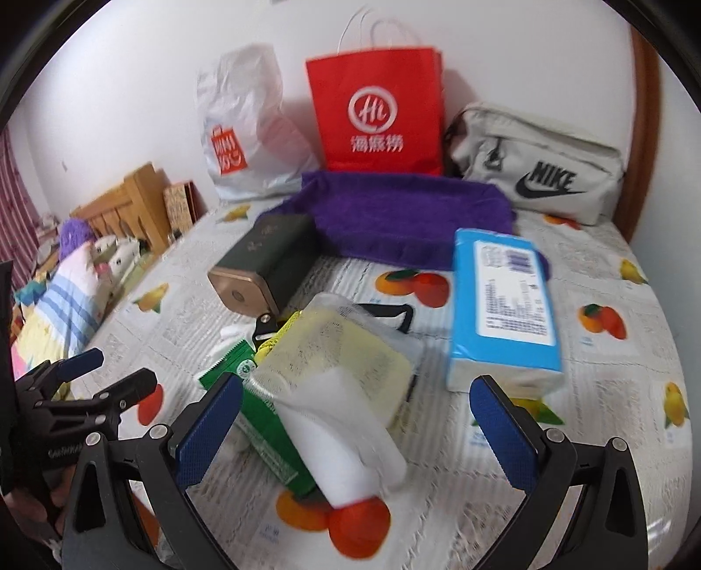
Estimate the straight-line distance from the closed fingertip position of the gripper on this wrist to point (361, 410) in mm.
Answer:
33

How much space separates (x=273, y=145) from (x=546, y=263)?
481mm

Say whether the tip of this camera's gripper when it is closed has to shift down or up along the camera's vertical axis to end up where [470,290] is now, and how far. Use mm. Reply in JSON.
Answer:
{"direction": "up", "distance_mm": 43}

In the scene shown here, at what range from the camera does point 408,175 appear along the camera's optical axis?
1.431 feet

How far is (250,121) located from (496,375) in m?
0.51

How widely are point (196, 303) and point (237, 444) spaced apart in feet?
0.69

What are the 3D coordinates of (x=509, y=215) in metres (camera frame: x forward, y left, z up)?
(0.326, -0.218, 0.118)

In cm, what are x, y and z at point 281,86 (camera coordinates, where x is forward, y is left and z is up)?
(38.1, 14.2, 40.2)

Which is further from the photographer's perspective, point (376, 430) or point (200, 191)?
point (200, 191)

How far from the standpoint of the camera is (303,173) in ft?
1.54

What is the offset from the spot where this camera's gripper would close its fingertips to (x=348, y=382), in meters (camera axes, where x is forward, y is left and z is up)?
(0.024, 0.006, -0.014)

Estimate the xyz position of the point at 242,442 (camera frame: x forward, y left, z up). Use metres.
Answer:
(0.190, 0.096, -0.122)

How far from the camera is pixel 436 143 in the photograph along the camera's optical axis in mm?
394

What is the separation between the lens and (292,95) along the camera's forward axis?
1.586ft

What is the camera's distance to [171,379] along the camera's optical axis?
0.24 metres

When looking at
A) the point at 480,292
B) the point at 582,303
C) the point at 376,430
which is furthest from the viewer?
the point at 582,303

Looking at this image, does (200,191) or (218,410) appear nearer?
(218,410)

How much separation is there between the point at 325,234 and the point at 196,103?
1.397ft

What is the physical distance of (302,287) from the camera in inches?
12.45

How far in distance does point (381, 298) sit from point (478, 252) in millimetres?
113

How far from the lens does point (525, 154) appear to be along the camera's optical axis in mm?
336

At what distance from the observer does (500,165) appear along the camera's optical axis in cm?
36.7

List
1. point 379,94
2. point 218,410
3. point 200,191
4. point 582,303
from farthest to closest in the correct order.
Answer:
1. point 200,191
2. point 379,94
3. point 582,303
4. point 218,410

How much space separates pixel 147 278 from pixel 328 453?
46.1 cm

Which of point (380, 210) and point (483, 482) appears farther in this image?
point (380, 210)

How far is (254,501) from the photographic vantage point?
0.501ft

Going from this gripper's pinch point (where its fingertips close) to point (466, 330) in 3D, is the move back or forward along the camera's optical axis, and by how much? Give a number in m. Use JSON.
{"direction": "forward", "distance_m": 0.051}
